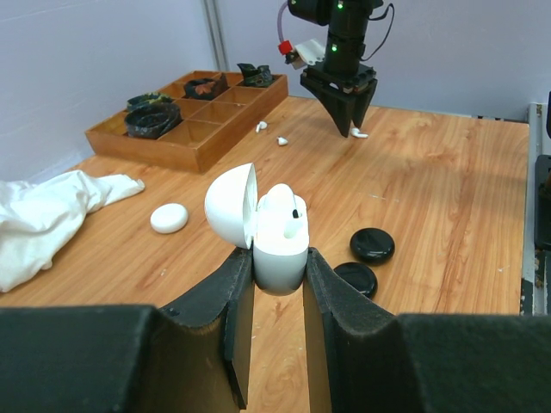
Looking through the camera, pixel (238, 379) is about 0.094 m away.
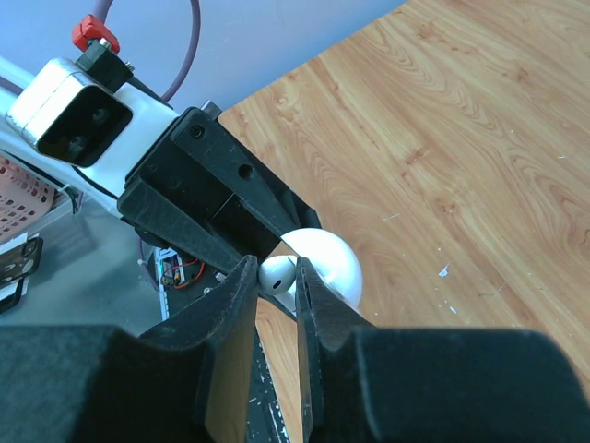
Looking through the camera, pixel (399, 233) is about 0.435 m away.
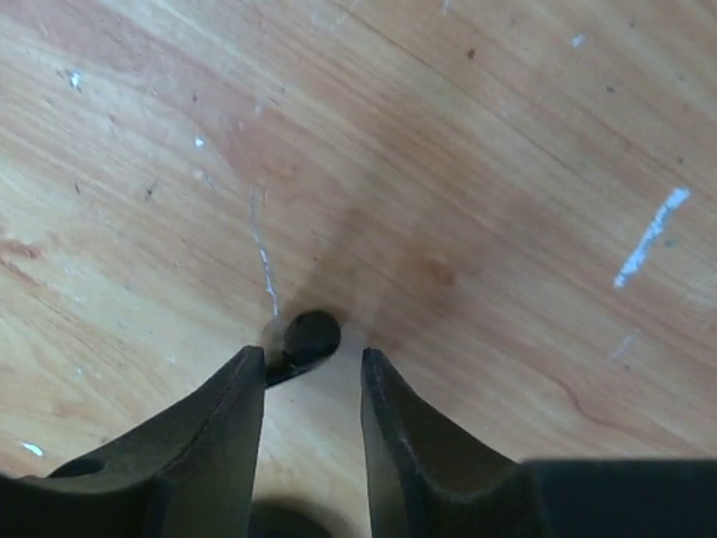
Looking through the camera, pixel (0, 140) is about 0.131 m away.
